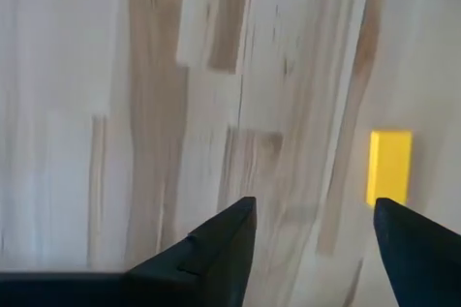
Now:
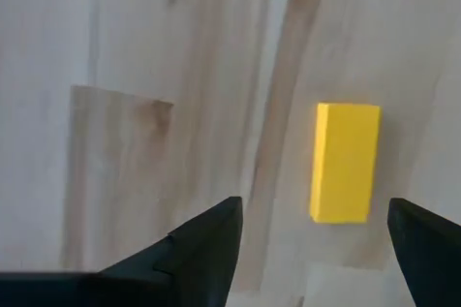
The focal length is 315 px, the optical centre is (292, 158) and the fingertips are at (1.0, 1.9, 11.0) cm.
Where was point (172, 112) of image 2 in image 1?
[283, 142]
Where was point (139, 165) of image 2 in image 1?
[262, 175]
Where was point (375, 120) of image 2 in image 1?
[409, 141]
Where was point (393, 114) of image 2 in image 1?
[421, 136]
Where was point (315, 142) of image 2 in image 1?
[369, 157]
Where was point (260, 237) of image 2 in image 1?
[333, 220]
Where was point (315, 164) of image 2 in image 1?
[370, 172]
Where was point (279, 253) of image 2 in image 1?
[346, 230]
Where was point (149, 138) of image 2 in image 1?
[269, 157]
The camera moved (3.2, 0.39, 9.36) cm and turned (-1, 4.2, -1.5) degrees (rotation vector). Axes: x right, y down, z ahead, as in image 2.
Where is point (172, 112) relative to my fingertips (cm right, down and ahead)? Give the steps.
Same point in image 1: (283, 142)
Lens distortion: small
Corrected for the turn = (283, 142) rotated by (1, -4.2, 1.5) degrees = (260, 136)
Disparity in x = 260 - 172 = 88 px
Pixels from centre = 260 - 292 = -32 px
Depth = (focal length * move right - pixels from centre * move ahead) / disparity = (315 * 3.2 - (-32) * 9.36) / 88 = (1008 - (-299.52)) / 88 = 1307.52 / 88 = 14.9 cm
Right of the camera = (x - centre x) * depth / focal length = (172 - 292) * 14.9 / 315 = -5.7 cm
Down from the camera = (y - centre y) * depth / focal length = (112 - 158) * 14.9 / 315 = -2.2 cm
From the fingertips = (right, down, depth) - fingertips = (-5.7, -2.2, 14.9) - (1.0, 1.9, 11.0) = (-6.7, -4.1, 3.9) cm
If I closed now, would that point be between the fingertips? no
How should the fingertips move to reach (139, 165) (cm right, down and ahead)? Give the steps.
Same point in image 1: (262, 175)
Lens distortion: small
Corrected for the turn = (262, 175) rotated by (1, -4.2, 1.5) degrees = (238, 169)
Disparity in x = 238 - 139 = 99 px
Pixels from centre = 238 - 292 = -54 px
Depth = (focal length * move right - pixels from centre * move ahead) / disparity = (315 * 3.2 - (-54) * 9.36) / 99 = (1008 - (-505.44)) / 99 = 1513.44 / 99 = 15.3 cm
Right of the camera = (x - centre x) * depth / focal length = (139 - 292) * 15.3 / 315 = -7.4 cm
Down from the camera = (y - centre y) * depth / focal length = (165 - 158) * 15.3 / 315 = 0.3 cm
From the fingertips = (right, down, depth) - fingertips = (-7.4, 0.3, 15.3) - (1.0, 1.9, 11.0) = (-8.4, -1.6, 4.3) cm
If I closed now, would that point be between the fingertips? no
